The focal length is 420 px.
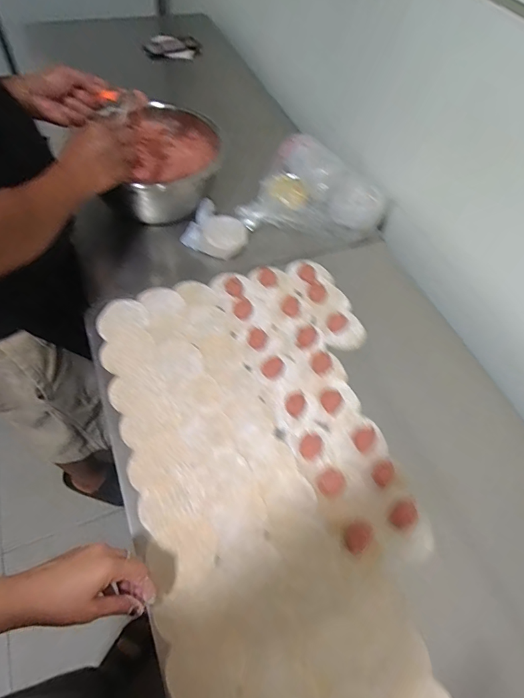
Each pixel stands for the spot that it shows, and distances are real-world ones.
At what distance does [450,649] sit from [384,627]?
0.26m

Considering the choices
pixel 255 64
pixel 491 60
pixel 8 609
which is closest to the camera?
pixel 8 609

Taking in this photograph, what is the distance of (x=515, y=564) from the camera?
64.9cm

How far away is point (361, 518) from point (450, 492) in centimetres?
30.3

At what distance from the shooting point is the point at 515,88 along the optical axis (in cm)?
70.6

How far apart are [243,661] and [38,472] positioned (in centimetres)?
110.7

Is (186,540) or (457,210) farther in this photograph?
(457,210)

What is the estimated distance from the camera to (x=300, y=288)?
77.1cm

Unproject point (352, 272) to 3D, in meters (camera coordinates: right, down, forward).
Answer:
(0.185, -0.156, 0.854)

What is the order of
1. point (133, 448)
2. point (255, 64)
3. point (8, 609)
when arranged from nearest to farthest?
1. point (8, 609)
2. point (133, 448)
3. point (255, 64)

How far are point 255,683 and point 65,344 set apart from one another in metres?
0.75

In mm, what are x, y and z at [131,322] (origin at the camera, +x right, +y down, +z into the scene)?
(-218, -45, 698)

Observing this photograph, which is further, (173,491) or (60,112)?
(60,112)

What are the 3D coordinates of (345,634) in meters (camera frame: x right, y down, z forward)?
(0.096, 0.328, 0.477)

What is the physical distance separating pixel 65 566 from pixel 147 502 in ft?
0.48

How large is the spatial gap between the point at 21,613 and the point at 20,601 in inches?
0.41

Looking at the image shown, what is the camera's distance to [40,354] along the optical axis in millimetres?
748

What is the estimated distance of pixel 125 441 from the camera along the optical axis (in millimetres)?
594

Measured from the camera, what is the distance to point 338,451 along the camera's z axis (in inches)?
23.75

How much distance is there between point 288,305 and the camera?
2.462 feet

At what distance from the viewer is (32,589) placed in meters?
0.38

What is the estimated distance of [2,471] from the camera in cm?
142.5
